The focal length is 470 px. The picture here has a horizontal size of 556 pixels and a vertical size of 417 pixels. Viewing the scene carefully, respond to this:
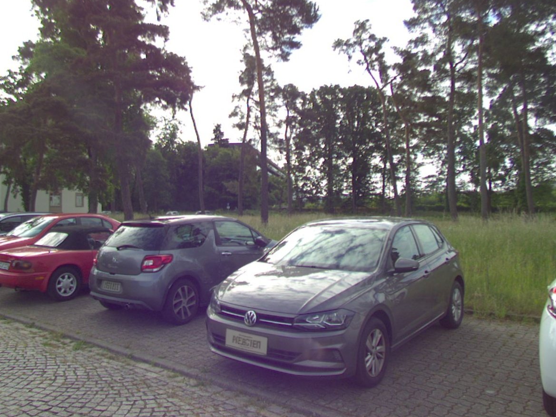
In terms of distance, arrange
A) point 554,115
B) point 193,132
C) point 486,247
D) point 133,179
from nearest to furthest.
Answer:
point 486,247
point 133,179
point 554,115
point 193,132

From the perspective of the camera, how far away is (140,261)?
6160 millimetres

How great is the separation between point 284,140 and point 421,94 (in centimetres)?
1873

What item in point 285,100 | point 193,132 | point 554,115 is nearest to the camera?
point 554,115

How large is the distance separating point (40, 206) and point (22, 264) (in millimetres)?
66401

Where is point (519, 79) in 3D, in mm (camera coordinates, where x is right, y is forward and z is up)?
(19702, 42129, 10431)

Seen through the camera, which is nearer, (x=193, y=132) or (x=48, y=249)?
(x=48, y=249)

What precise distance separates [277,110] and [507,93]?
3055 cm

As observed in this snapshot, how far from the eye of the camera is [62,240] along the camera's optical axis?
8784 mm

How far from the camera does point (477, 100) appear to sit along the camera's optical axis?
36069mm

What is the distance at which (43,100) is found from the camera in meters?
17.6

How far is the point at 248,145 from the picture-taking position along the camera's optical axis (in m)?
62.3

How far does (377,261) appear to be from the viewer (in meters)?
6.97

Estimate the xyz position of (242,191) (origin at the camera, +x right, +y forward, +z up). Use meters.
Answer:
(-4.82, 62.07, 2.16)

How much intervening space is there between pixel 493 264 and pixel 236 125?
187 feet

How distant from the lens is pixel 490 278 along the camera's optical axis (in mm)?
7693

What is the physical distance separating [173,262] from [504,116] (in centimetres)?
4587

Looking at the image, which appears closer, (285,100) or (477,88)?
(477,88)

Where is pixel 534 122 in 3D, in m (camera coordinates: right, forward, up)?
(22.85, 46.34, 7.61)

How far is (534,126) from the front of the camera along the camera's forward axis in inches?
1824

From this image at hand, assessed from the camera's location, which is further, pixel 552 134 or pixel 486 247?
pixel 552 134

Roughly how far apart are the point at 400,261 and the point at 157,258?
10.00ft

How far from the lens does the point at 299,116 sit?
57.8 meters
